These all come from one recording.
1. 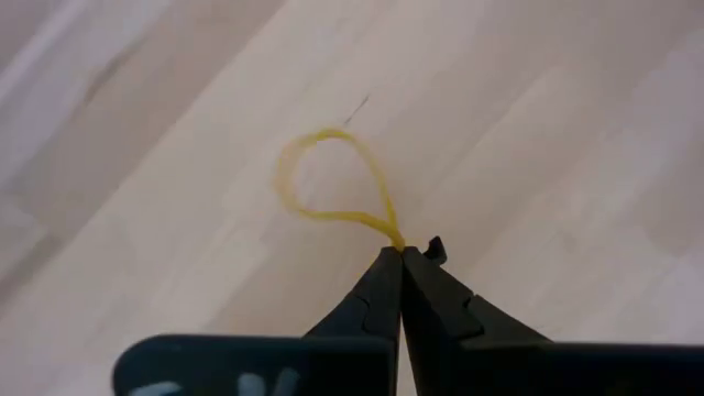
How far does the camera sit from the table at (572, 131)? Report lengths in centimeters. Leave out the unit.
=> 21.4
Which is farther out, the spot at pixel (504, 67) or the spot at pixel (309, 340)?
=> spot at pixel (504, 67)
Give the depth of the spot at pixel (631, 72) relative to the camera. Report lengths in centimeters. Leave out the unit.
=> 21.3
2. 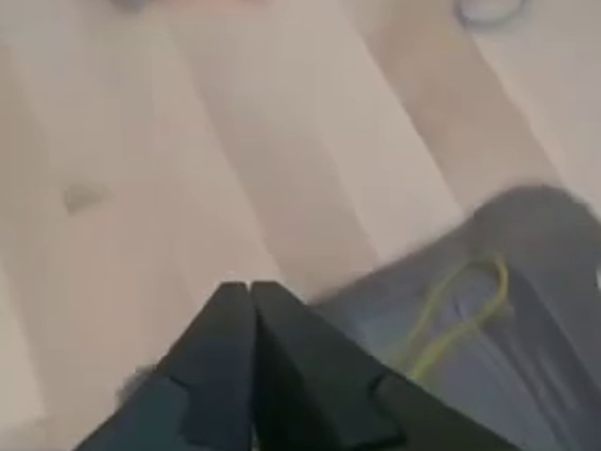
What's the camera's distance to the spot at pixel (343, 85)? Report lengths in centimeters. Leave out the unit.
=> 37.3
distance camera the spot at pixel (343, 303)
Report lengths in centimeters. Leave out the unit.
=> 34.3
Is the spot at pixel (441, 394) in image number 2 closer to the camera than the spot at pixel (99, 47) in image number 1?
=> no
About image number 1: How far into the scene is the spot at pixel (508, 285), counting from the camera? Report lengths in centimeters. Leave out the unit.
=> 21.7
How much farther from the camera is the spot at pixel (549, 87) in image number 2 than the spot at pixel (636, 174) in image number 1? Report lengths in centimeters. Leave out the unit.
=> 14.9
